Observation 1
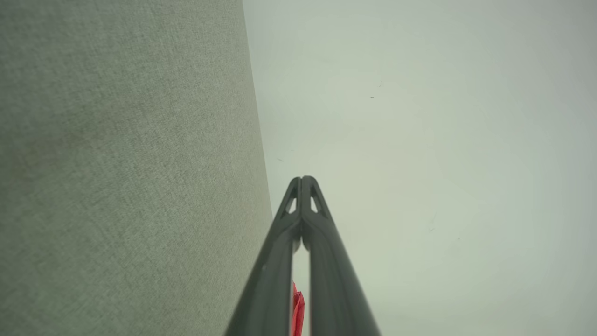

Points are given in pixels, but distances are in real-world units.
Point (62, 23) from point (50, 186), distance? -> About 3.4 inches.
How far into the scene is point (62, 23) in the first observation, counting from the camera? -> It's about 4.3 inches away.
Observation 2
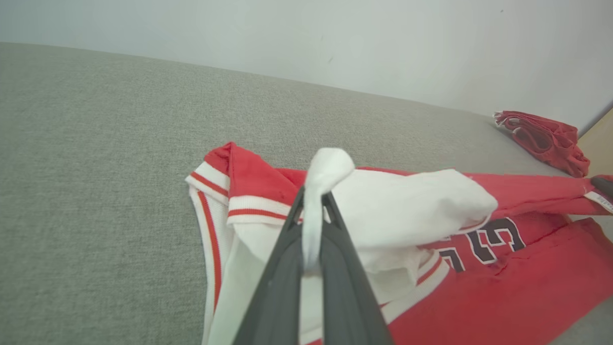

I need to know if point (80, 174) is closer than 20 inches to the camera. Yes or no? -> yes
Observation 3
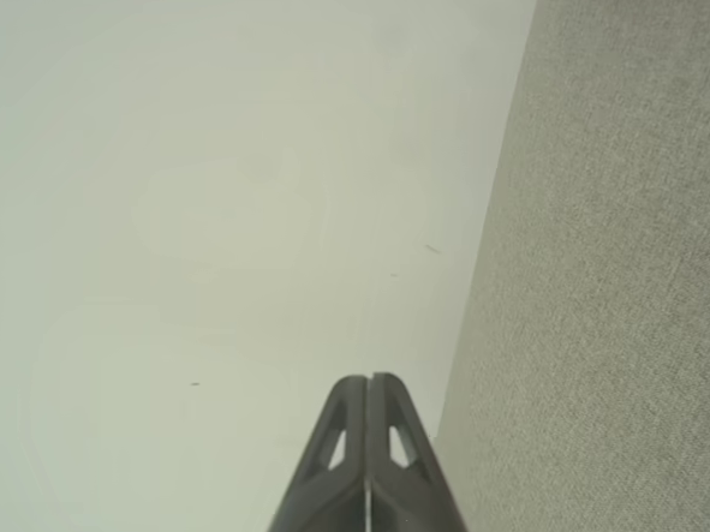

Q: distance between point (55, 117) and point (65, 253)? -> The distance is about 5.0 inches.
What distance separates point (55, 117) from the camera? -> Around 22.4 inches.
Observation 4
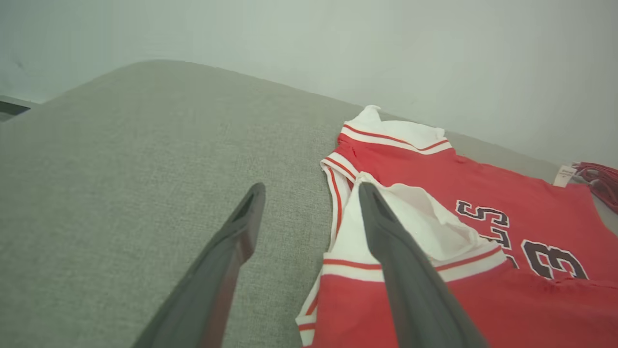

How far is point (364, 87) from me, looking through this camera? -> About 23.1 inches from the camera.
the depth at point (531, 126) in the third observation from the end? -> Looks like 17.2 inches.
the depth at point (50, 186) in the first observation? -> I'd estimate 4.3 inches.
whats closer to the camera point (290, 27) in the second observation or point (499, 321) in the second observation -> Going with point (499, 321) in the second observation.
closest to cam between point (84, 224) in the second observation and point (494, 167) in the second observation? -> It looks like point (84, 224) in the second observation is nearer.
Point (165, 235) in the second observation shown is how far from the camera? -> It's 5.7 inches away.
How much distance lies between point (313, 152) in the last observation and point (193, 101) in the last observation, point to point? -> Just about 6.6 inches.
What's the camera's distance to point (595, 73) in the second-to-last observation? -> I'd say 11.2 inches.
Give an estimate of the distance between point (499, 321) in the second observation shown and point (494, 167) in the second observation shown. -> 9.7 inches
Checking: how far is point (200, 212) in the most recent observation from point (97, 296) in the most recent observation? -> 3.1 inches or so.
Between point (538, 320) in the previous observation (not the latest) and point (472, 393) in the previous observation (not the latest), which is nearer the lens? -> Point (538, 320) in the previous observation (not the latest) is closest.
